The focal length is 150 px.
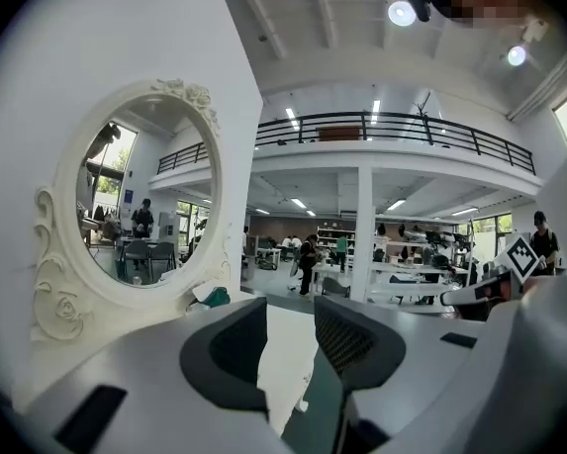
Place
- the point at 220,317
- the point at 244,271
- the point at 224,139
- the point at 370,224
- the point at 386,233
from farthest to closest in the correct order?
the point at 244,271 > the point at 386,233 > the point at 370,224 > the point at 224,139 > the point at 220,317

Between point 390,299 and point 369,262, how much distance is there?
162.9 centimetres

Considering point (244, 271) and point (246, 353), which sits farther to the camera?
point (244, 271)

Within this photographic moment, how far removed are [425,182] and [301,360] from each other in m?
3.59

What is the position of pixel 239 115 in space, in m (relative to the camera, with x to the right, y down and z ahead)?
(-0.219, -0.554, 0.624)

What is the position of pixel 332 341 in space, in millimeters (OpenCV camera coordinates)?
(29, 70, 75)

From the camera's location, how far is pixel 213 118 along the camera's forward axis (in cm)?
44.0

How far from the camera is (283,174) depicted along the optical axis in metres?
3.12

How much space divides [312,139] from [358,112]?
44.14 inches

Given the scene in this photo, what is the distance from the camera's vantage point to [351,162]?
7.254 ft

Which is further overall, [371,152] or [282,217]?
[282,217]

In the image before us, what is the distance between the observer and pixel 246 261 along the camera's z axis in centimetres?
386.9

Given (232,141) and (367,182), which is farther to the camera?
(367,182)

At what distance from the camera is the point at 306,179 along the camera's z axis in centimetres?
344.2

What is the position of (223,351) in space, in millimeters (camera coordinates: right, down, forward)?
(-31, 63, 60)

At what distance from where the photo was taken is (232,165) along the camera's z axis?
0.61 m

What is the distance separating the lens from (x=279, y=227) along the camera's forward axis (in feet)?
19.25

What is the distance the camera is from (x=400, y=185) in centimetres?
282.3

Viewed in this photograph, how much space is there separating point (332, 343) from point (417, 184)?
3.92m

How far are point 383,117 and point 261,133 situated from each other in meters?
2.63

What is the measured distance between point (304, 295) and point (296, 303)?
1.972 ft

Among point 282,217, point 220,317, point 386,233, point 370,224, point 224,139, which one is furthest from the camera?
point 282,217

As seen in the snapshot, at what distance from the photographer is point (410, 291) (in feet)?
6.80
